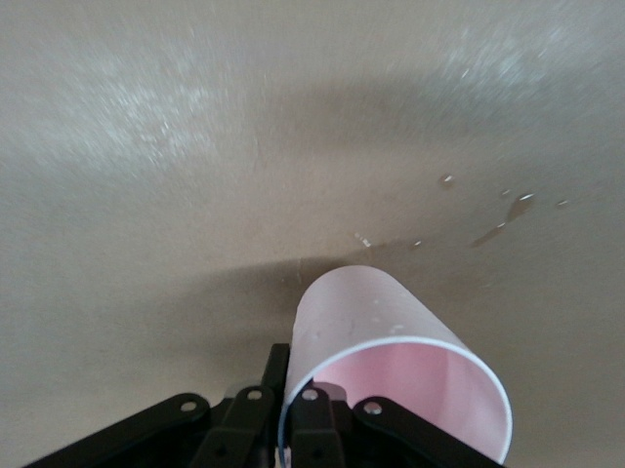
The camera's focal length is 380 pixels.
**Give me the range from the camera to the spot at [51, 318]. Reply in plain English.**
I'd say 21.4cm.

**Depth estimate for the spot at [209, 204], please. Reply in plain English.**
Depth: 19.8cm.

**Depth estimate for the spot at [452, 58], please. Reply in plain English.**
It's about 18.1cm away.

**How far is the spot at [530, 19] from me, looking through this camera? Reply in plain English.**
About 17.8cm.

